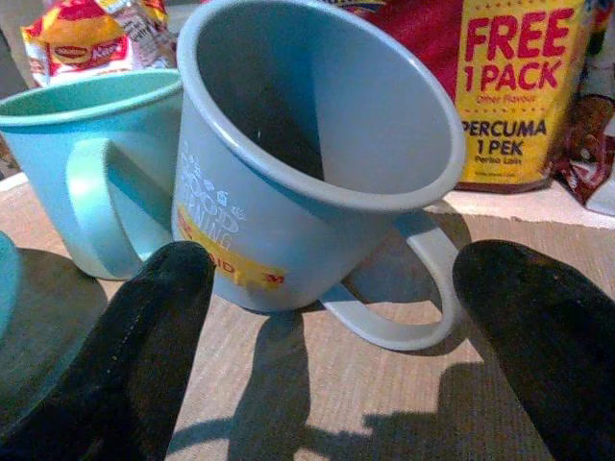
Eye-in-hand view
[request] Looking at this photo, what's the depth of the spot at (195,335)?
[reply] 8.6 centimeters.
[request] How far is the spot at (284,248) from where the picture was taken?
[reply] 10.4 centimeters.
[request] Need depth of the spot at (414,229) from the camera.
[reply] 10.6 centimeters.
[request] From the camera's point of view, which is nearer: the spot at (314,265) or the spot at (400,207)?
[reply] The spot at (400,207).
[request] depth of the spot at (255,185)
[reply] 9.0 centimeters.
